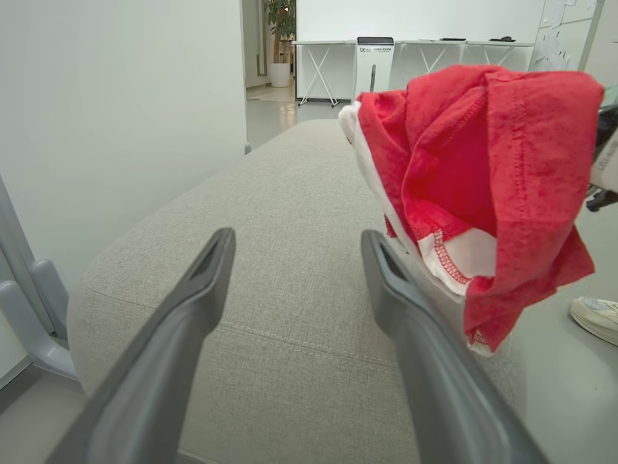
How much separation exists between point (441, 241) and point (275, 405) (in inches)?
8.82

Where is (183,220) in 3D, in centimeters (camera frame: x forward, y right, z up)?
(45.0, -18.2, 1.7)

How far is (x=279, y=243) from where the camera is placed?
0.398 m

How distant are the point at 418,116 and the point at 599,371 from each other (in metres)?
0.794

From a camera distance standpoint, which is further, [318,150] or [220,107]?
[220,107]

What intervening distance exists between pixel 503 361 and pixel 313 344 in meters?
0.175

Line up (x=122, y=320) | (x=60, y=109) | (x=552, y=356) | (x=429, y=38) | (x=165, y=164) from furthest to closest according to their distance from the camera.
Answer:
(x=429, y=38) > (x=165, y=164) > (x=552, y=356) > (x=60, y=109) > (x=122, y=320)

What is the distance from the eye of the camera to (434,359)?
0.066 metres

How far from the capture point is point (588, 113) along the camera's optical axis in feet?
0.491

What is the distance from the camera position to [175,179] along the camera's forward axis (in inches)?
35.59

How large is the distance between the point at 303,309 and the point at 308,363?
5.1 cm

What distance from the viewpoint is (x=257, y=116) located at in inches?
124.82

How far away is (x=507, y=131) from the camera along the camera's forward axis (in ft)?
0.534

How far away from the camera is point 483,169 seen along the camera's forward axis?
7.62 inches

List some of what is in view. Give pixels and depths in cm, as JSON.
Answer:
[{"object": "seat", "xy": [275, 194], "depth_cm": 52.3}]

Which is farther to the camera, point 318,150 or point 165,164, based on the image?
point 165,164

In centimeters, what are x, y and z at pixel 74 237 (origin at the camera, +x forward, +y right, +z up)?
(61.3, -48.2, -1.2)

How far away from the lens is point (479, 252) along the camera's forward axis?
192mm
